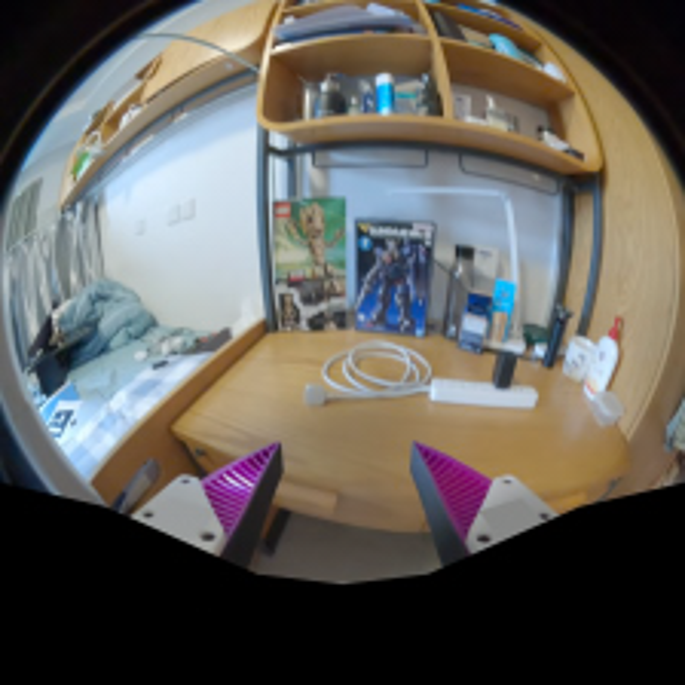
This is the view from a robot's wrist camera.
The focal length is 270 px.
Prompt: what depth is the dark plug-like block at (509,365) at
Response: Somewhere near 41.0 cm.

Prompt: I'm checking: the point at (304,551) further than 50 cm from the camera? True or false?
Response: True

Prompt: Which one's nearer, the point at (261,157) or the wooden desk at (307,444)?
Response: It's the wooden desk at (307,444).

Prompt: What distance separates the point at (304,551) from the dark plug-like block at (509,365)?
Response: Best guess: 97.7 cm.

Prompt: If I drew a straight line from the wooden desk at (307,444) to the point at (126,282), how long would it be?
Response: Around 155.1 cm, point to point.

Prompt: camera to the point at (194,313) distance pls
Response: Maybe 110.4 cm.

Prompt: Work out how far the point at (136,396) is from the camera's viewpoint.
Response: It's about 51.0 cm away.

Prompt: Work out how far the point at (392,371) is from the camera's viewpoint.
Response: About 55.8 cm from the camera.

